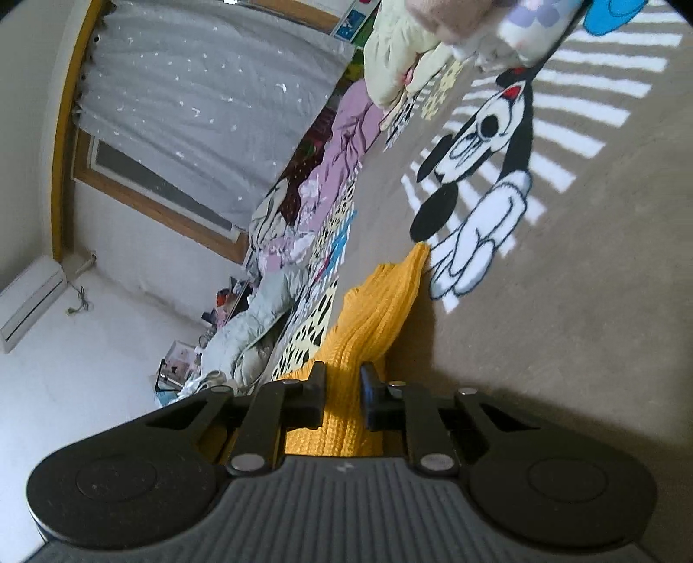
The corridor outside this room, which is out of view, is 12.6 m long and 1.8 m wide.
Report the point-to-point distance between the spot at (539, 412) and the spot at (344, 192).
40.2 in
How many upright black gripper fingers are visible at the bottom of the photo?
There are two upright black gripper fingers.
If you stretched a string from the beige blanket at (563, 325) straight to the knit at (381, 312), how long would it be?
3.7 in
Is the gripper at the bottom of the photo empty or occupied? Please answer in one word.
Occupied
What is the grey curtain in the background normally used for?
Covering a window
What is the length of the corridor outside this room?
The corridor is 12.6 m long.
